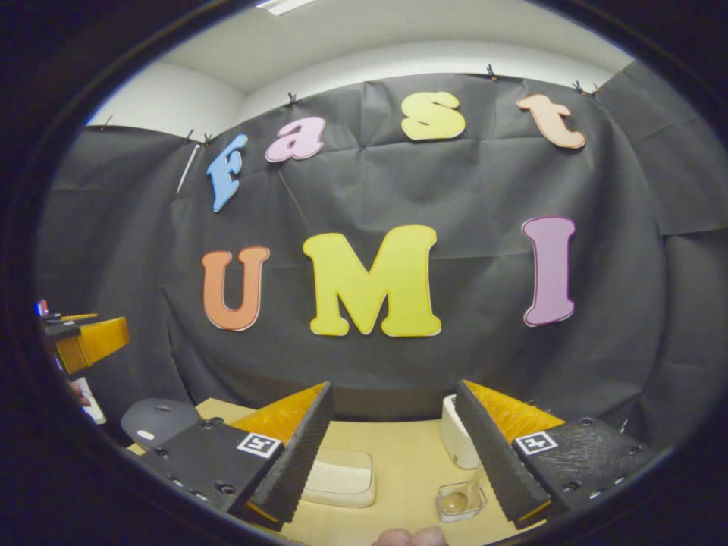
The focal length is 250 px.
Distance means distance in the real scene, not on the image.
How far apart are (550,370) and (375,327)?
0.490 m

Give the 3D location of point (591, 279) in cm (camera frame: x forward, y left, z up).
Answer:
(41.8, -54.8, 0.1)

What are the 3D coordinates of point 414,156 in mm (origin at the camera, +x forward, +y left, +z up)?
(581, -123, 350)

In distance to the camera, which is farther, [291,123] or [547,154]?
[291,123]

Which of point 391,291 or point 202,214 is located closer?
point 391,291

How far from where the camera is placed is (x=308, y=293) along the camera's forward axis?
0.652 meters

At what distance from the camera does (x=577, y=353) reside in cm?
43.4

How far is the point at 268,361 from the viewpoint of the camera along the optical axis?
675mm

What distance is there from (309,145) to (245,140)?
0.367m

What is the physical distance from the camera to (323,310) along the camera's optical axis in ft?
2.076

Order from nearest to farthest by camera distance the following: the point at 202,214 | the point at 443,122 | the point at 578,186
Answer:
1. the point at 578,186
2. the point at 443,122
3. the point at 202,214

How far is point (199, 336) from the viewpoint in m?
0.761

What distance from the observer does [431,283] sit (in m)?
0.542

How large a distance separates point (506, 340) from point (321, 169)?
2.302ft

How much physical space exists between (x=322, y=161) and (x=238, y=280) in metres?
0.486

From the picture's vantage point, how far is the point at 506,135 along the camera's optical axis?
49.3 cm

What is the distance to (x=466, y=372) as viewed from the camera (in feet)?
1.673

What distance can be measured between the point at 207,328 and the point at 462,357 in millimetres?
839

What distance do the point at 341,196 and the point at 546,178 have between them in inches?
20.89

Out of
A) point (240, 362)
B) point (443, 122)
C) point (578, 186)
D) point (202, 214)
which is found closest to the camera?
point (578, 186)

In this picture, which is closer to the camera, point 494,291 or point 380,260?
point 494,291

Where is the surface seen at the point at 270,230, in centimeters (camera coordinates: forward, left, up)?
(71.1, 28.4, 14.9)

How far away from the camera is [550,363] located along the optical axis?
465 mm
